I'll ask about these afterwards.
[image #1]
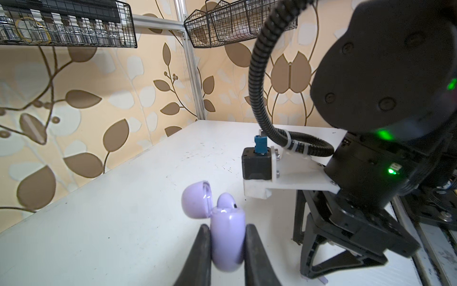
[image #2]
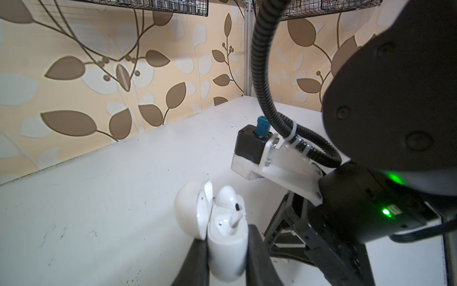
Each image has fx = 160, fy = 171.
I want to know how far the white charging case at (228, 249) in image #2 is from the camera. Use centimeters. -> around 7.2cm
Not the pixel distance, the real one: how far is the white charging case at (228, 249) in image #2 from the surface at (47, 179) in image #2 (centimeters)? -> around 54.1cm
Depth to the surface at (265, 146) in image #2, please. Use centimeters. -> around 15.2cm
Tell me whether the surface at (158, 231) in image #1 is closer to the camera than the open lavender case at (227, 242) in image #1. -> no
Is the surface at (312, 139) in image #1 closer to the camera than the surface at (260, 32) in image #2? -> no
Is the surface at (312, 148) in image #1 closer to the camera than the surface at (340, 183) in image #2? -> no
